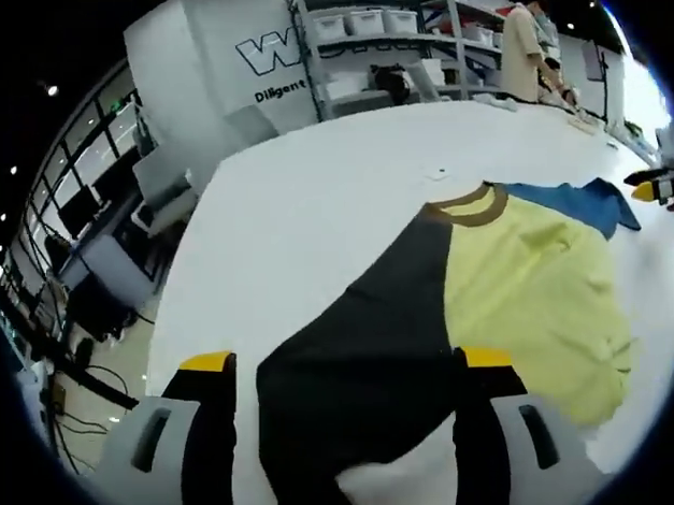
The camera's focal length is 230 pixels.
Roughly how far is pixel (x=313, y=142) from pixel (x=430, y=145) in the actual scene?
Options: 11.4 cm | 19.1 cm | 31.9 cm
31.9 cm
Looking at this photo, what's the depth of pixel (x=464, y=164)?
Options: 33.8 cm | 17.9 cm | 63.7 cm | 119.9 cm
33.8 cm
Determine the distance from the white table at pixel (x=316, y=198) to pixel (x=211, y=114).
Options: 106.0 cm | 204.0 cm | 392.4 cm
204.0 cm
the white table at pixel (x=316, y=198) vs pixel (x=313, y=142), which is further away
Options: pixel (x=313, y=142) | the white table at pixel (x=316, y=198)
pixel (x=313, y=142)
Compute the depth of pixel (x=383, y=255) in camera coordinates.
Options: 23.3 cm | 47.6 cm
23.3 cm
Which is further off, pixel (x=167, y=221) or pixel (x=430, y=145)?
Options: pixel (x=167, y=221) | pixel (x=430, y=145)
pixel (x=167, y=221)
